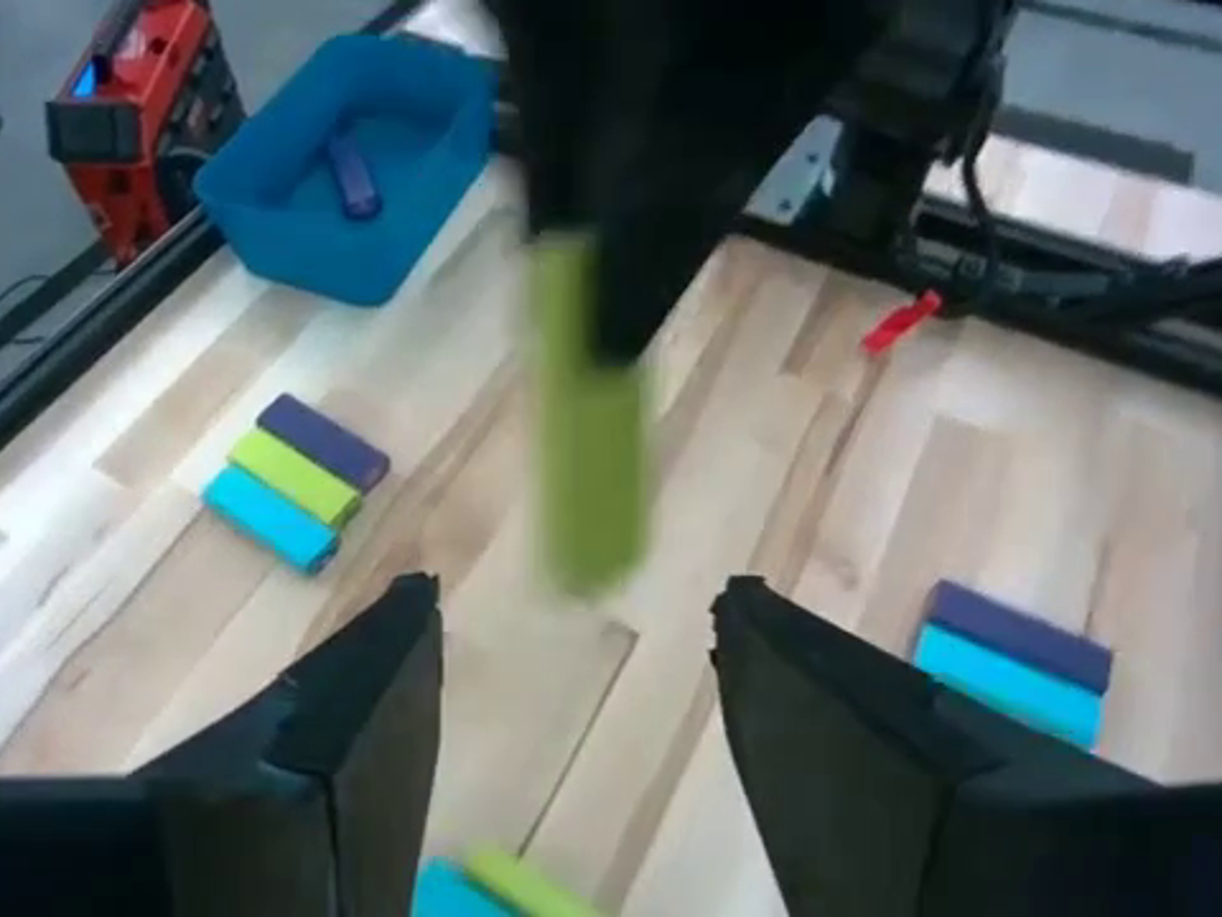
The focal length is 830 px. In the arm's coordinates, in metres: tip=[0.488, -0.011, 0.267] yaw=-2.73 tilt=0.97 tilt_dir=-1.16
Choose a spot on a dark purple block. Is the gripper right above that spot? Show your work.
Dark purple block: pixel (966, 612)
Going straight down, the gripper lands at: (534, 911)
Offset right in the picture ≈ 0.200 m
Offset up in the picture ≈ 0.119 m
Picture right, in the arm's axes = (cos(yaw), sin(yaw)) = (cos(-2.73), sin(-2.73)) = (-0.916, -0.400)
Picture up, in the arm's axes = (-sin(yaw), cos(yaw)) = (0.400, -0.916)
Move = offset right × picture right + offset up × picture up = 0.200 × (-0.916, -0.400) + 0.119 × (0.400, -0.916) = (-0.136, -0.189) m
New position = tip + move = (0.488, -0.011) + (-0.136, -0.189) = (0.352, -0.200) m
Length of the move = √((-0.136)² + (-0.189)²) = 0.233 m
Lined up (within 0.02 m)? 0.233 ≥ 0.02, so no
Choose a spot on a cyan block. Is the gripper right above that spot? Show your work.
Cyan block: pixel (1039, 699)
Going straight down, the gripper lands at: (534, 911)
Offset right in the picture ≈ 0.221 m
Offset up in the picture ≈ 0.078 m
Picture right, in the arm's axes = (cos(yaw), sin(yaw)) = (cos(-2.73), sin(-2.73)) = (-0.916, -0.400)
Picture up, in the arm's axes = (-sin(yaw), cos(yaw)) = (0.400, -0.916)
Move = offset right × picture right + offset up × picture up = 0.221 × (-0.916, -0.400) + 0.078 × (0.400, -0.916) = (-0.171, -0.160) m
New position = tip + move = (0.488, -0.011) + (-0.171, -0.160) = (0.317, -0.171) m
Length of the move = √((-0.171)² + (-0.160)²) = 0.234 m
Lined up (within 0.02 m)? 0.234 ≥ 0.02, so no
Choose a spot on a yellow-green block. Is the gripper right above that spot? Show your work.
Yellow-green block: pixel (263, 457)
Going straight down, the gripper lands at: (534, 911)
Offset right in the picture ≈ -0.141 m
Offset up in the picture ≈ 0.213 m
Picture right, in the arm's axes = (cos(yaw), sin(yaw)) = (cos(-2.73), sin(-2.73)) = (-0.916, -0.400)
Picture up, in the arm's axes = (-sin(yaw), cos(yaw)) = (0.400, -0.916)
Move = offset right × picture right + offset up × picture up = -0.141 × (-0.916, -0.400) + 0.213 × (0.400, -0.916) = (0.214, -0.139) m
New position = tip + move = (0.488, -0.011) + (0.214, -0.139) = (0.702, -0.150) m
Length of the move = √(0.214² + (-0.139)²) = 0.255 m
Lined up (within 0.02 m)? 0.255 ≥ 0.02, so no
